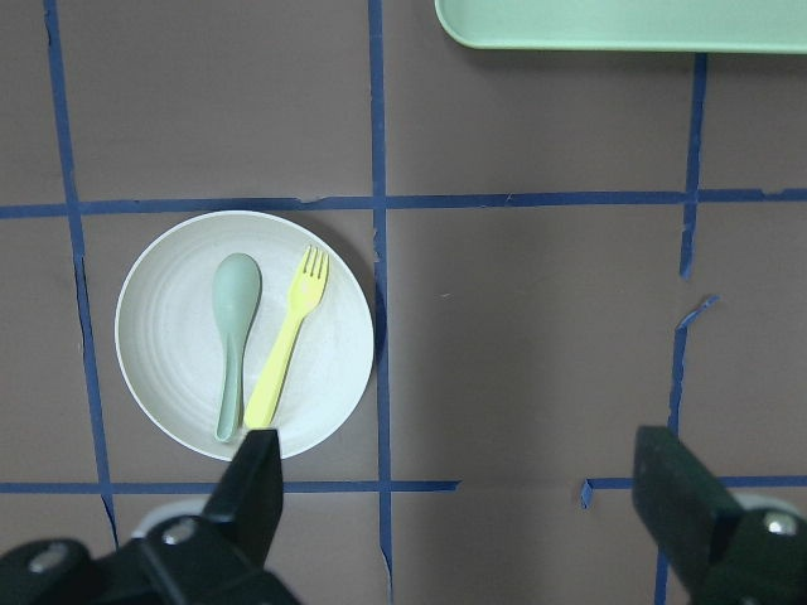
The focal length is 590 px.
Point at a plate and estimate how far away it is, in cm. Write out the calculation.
Location: (167, 334)
Edge pixels: (115, 335), (372, 335)
Size in the image = 372 - 115 = 257 px
Actual size ~ 19.7 cm
Depth = focal length * actual size / size in the image = 590 * 19.7 / 257 = 45.2 cm
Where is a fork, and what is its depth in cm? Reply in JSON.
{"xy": [309, 280], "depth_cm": 45.6}
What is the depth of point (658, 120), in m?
0.44
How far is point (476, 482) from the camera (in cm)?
49.7
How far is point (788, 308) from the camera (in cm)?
46.8
